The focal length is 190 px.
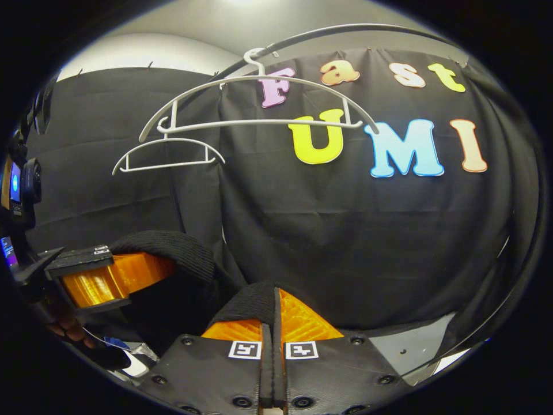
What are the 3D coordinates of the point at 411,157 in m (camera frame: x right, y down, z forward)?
(0.544, -0.235, 0.569)

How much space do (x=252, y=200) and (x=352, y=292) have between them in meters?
0.748

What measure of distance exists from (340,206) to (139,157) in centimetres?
98.2

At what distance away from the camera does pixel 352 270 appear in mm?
733

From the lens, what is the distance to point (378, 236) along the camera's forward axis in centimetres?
67.0

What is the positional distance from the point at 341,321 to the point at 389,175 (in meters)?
0.866

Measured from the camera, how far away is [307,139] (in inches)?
32.58

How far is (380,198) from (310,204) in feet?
1.037

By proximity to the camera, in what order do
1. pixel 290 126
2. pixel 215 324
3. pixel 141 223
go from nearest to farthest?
pixel 215 324
pixel 141 223
pixel 290 126

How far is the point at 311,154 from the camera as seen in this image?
823 mm

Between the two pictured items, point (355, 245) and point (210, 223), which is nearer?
point (355, 245)

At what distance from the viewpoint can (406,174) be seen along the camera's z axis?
0.589m

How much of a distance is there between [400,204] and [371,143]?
12.18 inches

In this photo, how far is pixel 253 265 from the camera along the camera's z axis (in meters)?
1.010

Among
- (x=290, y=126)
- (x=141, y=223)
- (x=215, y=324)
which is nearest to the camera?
(x=215, y=324)

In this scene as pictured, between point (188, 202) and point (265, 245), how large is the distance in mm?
493

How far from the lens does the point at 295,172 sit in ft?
2.832

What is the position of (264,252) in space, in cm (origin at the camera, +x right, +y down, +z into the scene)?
(-6.3, 27.4, 96.6)

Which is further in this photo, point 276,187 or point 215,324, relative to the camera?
point 276,187

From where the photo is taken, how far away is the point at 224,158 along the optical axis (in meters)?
1.061

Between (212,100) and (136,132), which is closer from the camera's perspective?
(136,132)

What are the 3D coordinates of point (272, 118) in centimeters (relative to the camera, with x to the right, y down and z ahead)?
(-1.9, -57.1, 92.8)

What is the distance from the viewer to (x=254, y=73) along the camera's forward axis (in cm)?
96.3
